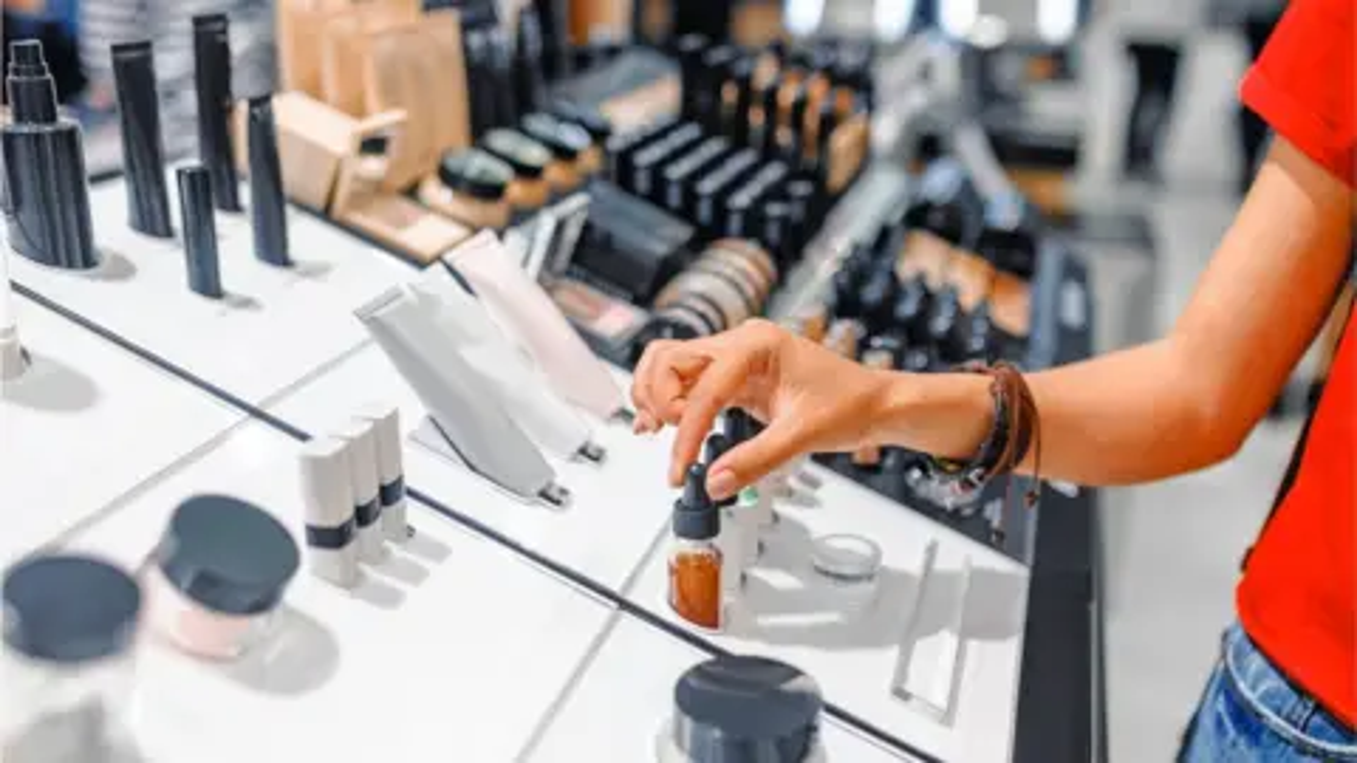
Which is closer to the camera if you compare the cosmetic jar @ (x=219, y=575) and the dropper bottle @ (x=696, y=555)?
The cosmetic jar

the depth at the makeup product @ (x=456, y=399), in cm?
Approximately 113.0 cm

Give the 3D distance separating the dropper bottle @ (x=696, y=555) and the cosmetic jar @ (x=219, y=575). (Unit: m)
Approximately 0.275 m

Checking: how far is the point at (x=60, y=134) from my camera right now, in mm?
Approximately 1116 mm

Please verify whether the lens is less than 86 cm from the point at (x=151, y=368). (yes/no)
No

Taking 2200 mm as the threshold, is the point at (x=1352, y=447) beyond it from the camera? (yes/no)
No

